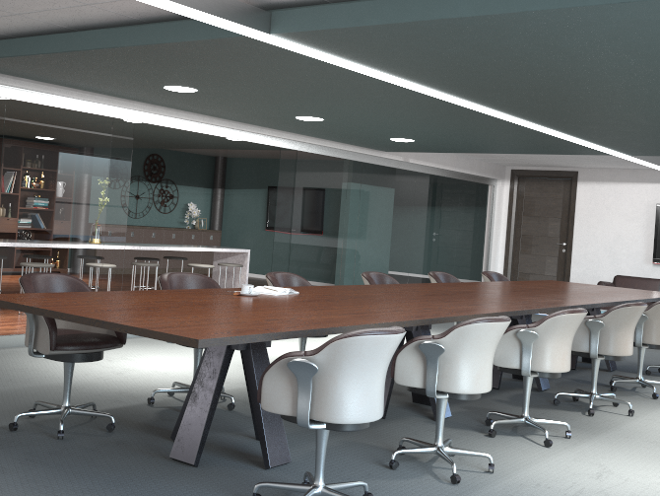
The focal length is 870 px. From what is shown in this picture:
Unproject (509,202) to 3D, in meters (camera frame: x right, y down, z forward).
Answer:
(2.73, -0.69, 13.37)

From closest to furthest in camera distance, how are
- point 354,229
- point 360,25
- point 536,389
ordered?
point 360,25 → point 536,389 → point 354,229

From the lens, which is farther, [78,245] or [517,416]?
[78,245]

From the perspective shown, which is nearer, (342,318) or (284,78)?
(342,318)

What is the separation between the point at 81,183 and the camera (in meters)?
7.05

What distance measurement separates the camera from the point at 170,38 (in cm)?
464

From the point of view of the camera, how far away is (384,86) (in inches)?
220

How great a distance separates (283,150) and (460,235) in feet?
13.9

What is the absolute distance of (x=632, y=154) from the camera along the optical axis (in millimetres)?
8726

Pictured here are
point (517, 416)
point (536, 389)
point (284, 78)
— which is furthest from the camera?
point (536, 389)

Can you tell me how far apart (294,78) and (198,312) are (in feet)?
7.29

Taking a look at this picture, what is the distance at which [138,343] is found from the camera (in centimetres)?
732

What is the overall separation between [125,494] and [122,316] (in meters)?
0.71

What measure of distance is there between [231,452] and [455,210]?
8594mm

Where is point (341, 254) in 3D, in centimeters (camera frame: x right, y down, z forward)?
(13, 8, 1016)

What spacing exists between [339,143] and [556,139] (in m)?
2.71

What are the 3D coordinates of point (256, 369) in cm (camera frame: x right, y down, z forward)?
(-34, 56, 406)

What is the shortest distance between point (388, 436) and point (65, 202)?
3529 mm

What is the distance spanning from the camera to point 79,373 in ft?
19.2

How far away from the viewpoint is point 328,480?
390cm

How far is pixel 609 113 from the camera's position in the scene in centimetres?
609

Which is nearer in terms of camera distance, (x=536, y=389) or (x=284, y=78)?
(x=284, y=78)

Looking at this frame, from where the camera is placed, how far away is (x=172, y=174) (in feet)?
52.0
